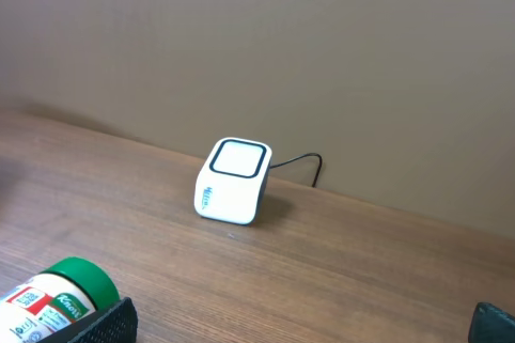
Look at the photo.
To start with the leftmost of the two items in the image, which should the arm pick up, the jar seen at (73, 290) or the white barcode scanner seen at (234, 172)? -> The jar
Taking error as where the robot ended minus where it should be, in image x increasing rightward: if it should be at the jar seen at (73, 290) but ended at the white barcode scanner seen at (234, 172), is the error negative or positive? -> Positive
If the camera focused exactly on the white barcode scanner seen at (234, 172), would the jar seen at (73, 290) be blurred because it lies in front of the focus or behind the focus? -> In front of the focus
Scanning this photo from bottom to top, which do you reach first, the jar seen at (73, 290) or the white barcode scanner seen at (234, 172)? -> The jar
